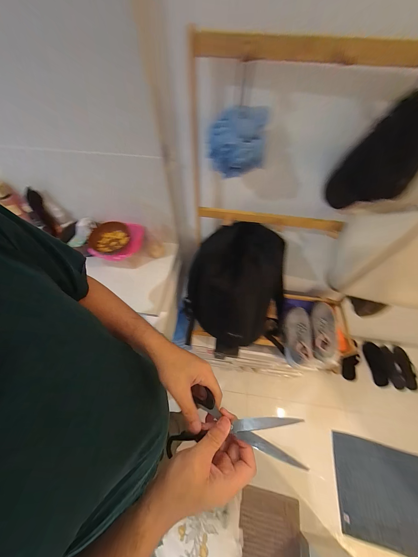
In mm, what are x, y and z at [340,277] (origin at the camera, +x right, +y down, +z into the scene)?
(406, -6, 625)

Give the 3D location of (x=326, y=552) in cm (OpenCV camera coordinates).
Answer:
(50.6, 117.4, 88.7)

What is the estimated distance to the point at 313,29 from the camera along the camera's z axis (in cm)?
36.3

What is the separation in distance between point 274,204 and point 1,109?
2.438 feet

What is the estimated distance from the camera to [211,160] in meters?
0.452

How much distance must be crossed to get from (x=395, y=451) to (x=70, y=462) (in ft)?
5.549

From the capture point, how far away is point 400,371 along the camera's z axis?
4.263 feet

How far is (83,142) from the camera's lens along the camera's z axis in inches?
20.00

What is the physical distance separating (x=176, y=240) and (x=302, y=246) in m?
0.481

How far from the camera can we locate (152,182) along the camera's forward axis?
59.5 centimetres

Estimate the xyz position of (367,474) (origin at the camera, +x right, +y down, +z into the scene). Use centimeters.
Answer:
(89.2, 109.7, 116.0)

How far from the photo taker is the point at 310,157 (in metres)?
0.529

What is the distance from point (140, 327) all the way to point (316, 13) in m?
0.599

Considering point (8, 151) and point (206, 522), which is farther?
point (206, 522)

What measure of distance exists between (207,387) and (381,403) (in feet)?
4.887

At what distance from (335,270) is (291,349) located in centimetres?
36.5

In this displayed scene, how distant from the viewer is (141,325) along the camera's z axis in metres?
0.364

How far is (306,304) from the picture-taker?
923mm

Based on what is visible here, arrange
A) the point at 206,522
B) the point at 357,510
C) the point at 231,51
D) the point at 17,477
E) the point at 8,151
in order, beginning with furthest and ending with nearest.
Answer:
the point at 357,510
the point at 206,522
the point at 8,151
the point at 231,51
the point at 17,477

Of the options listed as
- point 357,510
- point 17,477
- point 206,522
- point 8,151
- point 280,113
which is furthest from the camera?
point 357,510

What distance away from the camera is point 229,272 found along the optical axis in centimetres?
64.6

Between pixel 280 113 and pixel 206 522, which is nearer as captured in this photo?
pixel 280 113

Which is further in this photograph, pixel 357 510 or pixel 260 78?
pixel 357 510
